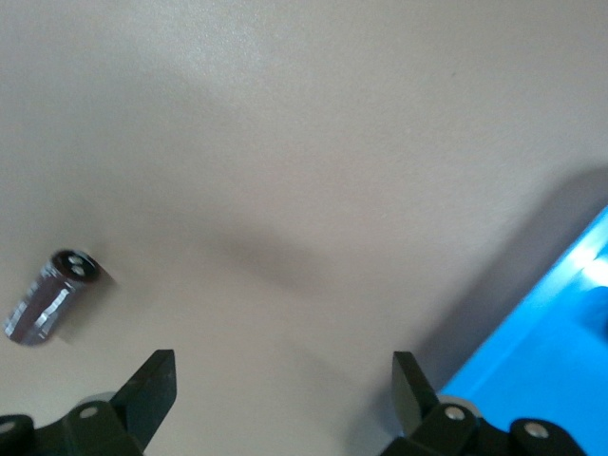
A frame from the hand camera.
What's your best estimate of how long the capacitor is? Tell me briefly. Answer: The length of the capacitor is about 2.7 in.
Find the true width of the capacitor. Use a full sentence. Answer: To grasp the capacitor, the gripper must open about 1.0 in.
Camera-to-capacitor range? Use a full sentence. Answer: The estimated depth of the capacitor from the camera is 8.9 in.
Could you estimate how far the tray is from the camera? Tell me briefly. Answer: The depth of the tray is 9.0 in.
